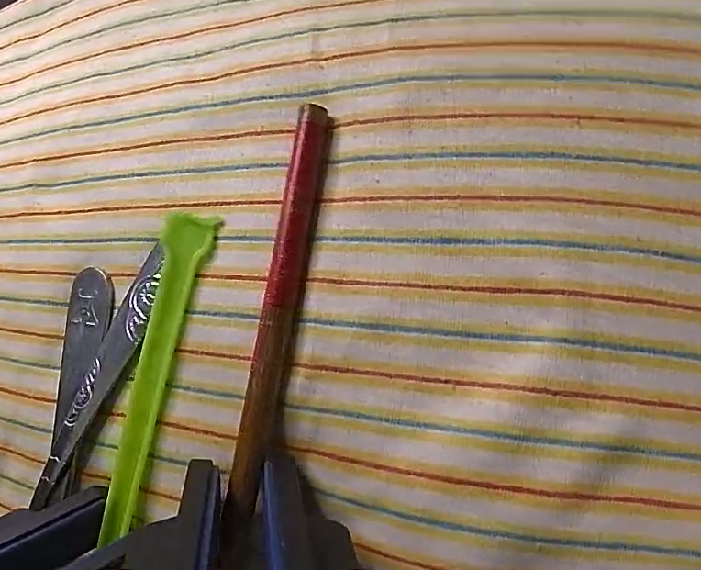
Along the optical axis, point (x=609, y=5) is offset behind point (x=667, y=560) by 2.5 cm.
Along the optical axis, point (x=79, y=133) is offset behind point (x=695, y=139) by 5.7 cm.
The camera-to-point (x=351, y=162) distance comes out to 12.3 cm.
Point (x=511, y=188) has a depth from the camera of 11.0 cm.
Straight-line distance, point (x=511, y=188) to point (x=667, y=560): 7.8 cm.
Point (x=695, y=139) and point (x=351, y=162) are 7.6 cm apart.
